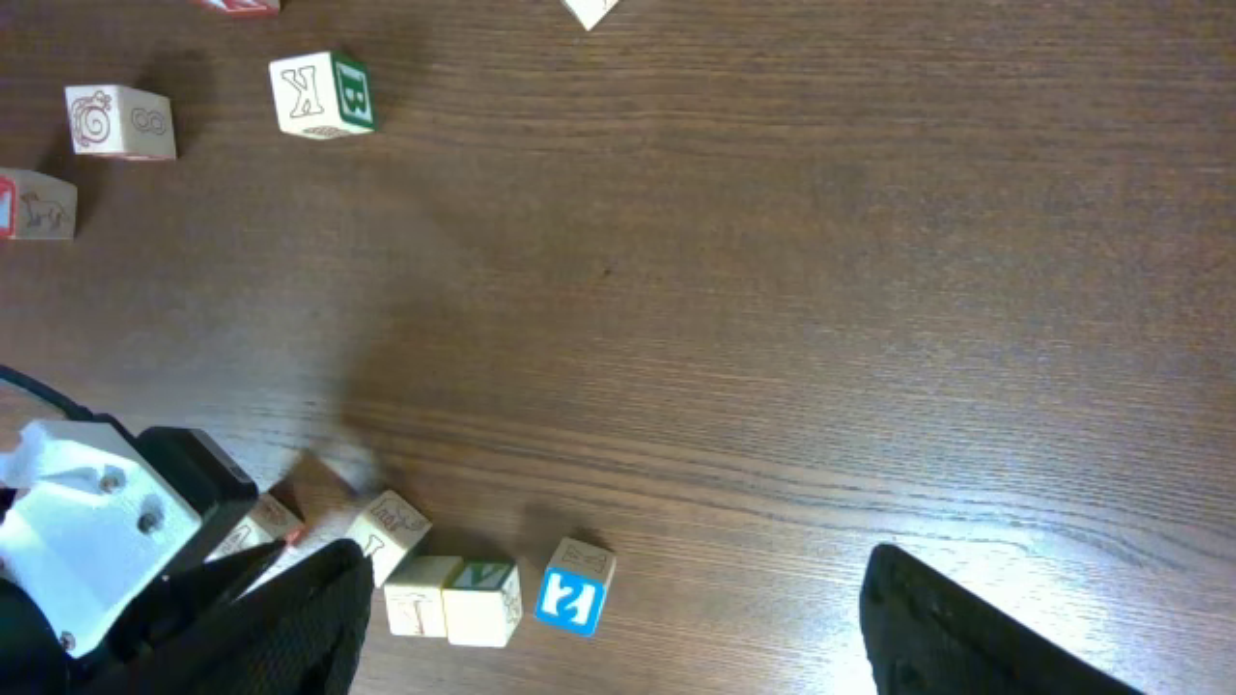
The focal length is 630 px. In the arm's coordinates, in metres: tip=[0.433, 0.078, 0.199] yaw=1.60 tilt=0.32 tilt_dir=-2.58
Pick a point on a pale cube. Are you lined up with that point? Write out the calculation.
Pale cube: at (118, 114)
Where the gripper would land: (687, 355)
Offset right in the picture ≈ -0.269 m
Offset up in the picture ≈ 0.111 m
Picture right, in the arm's axes = (cos(yaw), sin(yaw)) = (cos(1.60), sin(1.60)) = (-0.029, 1.000)
Picture up, in the arm's axes = (-sin(yaw), cos(yaw)) = (-1.000, -0.029)
Move = offset right × picture right + offset up × picture up = -0.269 × (-0.029, 1.000) + 0.111 × (-1.000, -0.029) = (-0.103, -0.272) m
Goal = tip + move = (0.433, 0.078) + (-0.103, -0.272) = (0.330, -0.194) m
Length of the move = √((-0.103)² + (-0.272)²) = 0.291 m
Lined up (within 0.02 m)? 0.291 ≥ 0.02, so no
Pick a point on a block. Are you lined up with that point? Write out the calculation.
Block: at (319, 80)
Where the gripper would land: (687, 355)
Offset right in the picture ≈ -0.162 m
Offset up in the picture ≈ 0.123 m
Picture right, in the arm's axes = (cos(yaw), sin(yaw)) = (cos(1.60), sin(1.60)) = (-0.029, 1.000)
Picture up, in the arm's axes = (-sin(yaw), cos(yaw)) = (-1.000, -0.029)
Move = offset right × picture right + offset up × picture up = -0.162 × (-0.029, 1.000) + 0.123 × (-1.000, -0.029) = (-0.118, -0.166) m
Goal = tip + move = (0.433, 0.078) + (-0.118, -0.166) = (0.315, -0.088) m
Length of the move = √((-0.118)² + (-0.166)²) = 0.204 m
Lined up (within 0.02 m)? 0.204 ≥ 0.02, so no
